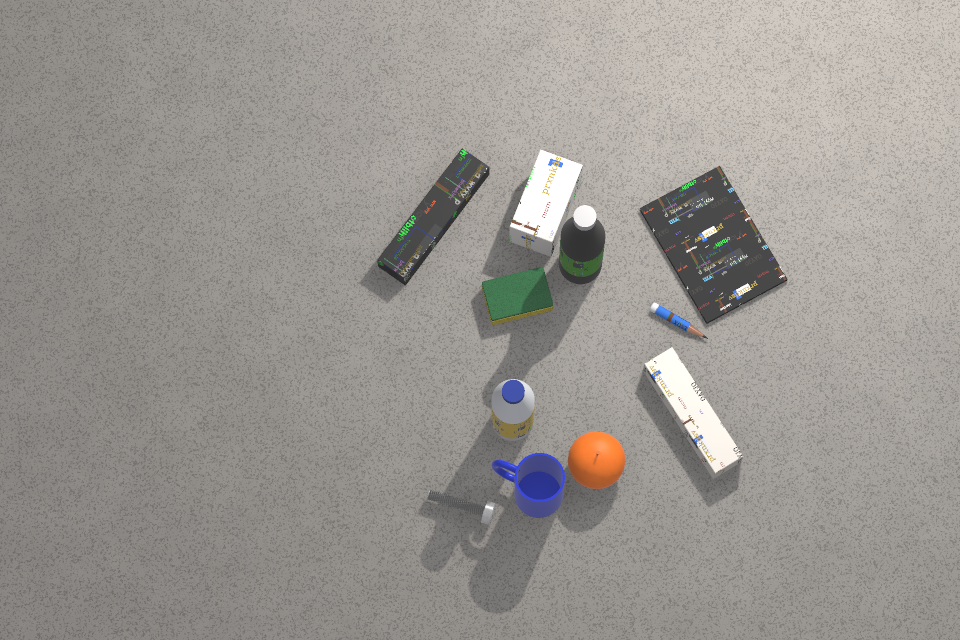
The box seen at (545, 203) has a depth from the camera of 4.07 m.
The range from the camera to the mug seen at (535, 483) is 4.05 m.
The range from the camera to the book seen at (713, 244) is 4.13 m.
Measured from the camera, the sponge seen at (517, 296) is 4.09 m away.
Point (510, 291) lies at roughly 4.09 m from the camera.
